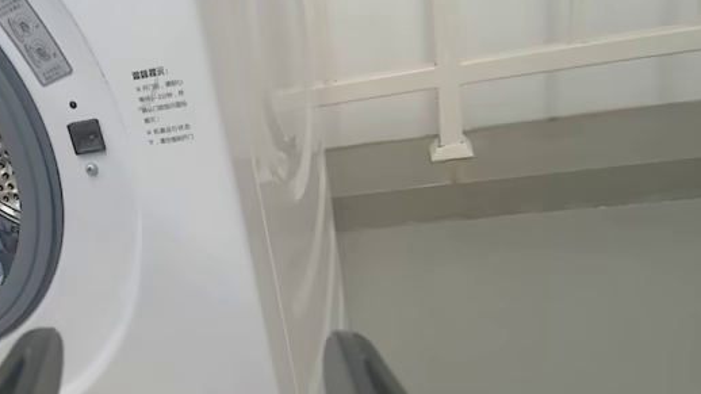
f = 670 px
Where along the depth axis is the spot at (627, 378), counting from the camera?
About 86.8cm.
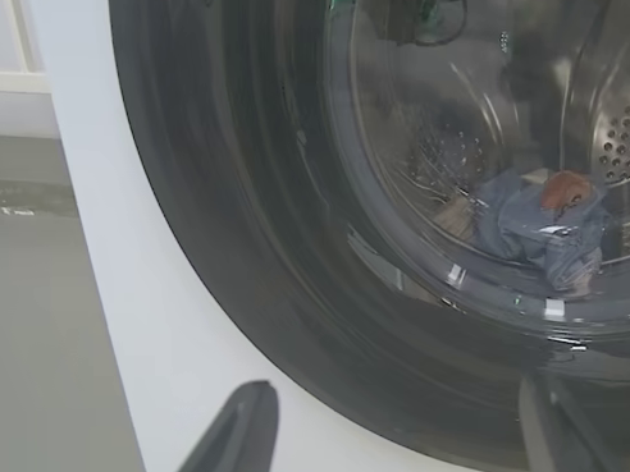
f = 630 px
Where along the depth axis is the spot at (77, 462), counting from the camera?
About 73.8cm.
